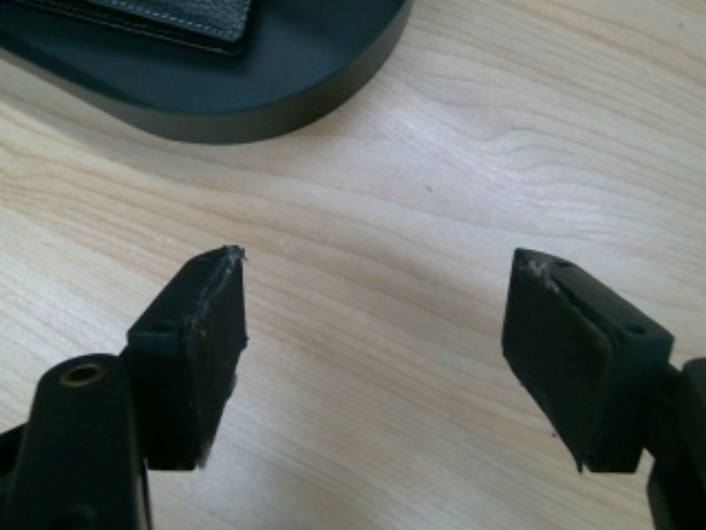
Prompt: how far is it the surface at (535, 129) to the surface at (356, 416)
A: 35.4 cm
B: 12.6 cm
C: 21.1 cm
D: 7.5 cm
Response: B

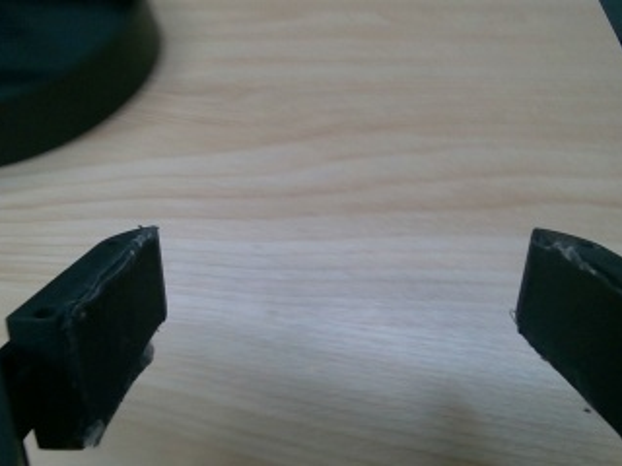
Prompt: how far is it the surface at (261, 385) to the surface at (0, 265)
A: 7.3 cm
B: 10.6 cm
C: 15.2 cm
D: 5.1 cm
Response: B

